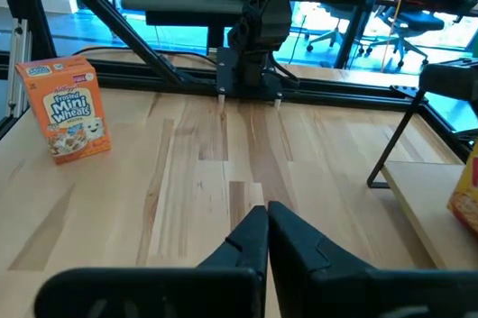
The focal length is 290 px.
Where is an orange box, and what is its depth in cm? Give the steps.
Pixel: (65, 108)
Opposite edges: (52, 59), (80, 158)
Span in pixels = sqrt((80 - 52)**2 + (158 - 59)**2) = 103 px
Physical span ~ 12.5 cm
Depth = focal length * physical span / span in pixels = 290 * 12.5 / 103 = 35.2 cm
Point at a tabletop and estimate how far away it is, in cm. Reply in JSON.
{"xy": [200, 198], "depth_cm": 36.8}
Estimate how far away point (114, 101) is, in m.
0.502
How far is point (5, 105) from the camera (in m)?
0.454
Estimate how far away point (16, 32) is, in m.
0.444
